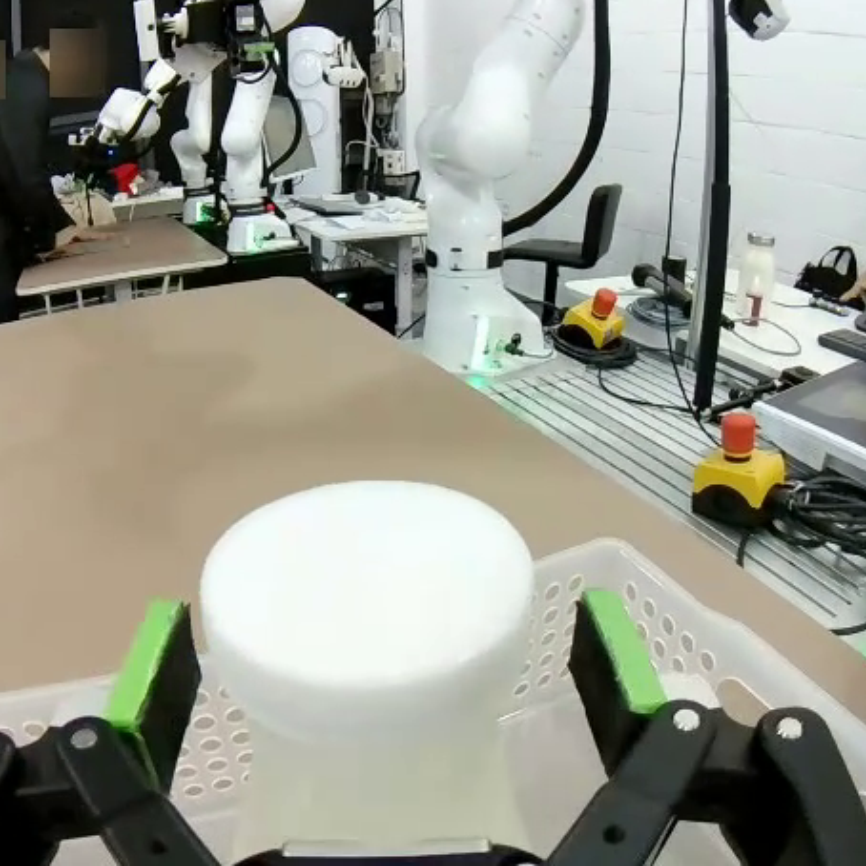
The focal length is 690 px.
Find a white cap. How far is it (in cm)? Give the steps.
Location: (365, 603)
Edges: (203, 612), (529, 612)
Apparent span = 529 - 203 = 326 px
True span ≈ 4.7 cm
Depth = focal length * true span / apparent span = 690 * 4.7 / 326 = 9.9 cm
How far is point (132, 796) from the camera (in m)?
0.08
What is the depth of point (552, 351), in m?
1.04
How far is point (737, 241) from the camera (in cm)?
262.6
